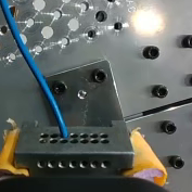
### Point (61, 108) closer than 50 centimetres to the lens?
Yep

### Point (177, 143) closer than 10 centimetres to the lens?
Nope

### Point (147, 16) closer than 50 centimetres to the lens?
Yep

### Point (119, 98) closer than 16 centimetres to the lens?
Nope

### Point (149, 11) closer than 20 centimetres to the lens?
Nope

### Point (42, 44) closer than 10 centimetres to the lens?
Nope

